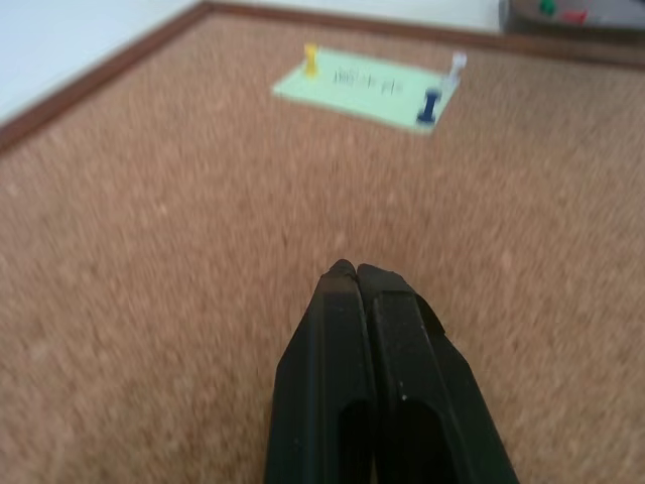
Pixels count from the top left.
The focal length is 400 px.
[request] Of the two, the point at [73, 246] and the point at [254, 123], which is closest to the camera?
[reply] The point at [73, 246].
[request] Of the two, the point at [238, 246] and the point at [230, 424], which is closest to the camera?
[reply] The point at [230, 424].
[request] Of the two, the point at [519, 218] and the point at [582, 366], which is closest to the camera?
[reply] The point at [582, 366].
[request] Compute the depth of the point at [473, 343] in camera coordinates. Round it.
[reply] 4 inches.
[request] Report the point-to-point distance between the point at [582, 366] and the point at [254, 123]. Round it.
[reply] 6 inches.
[request] If you measured straight from the point at [473, 343] to the point at [73, 246] with a ruler, what would you get? Round it.
[reply] 5 inches.
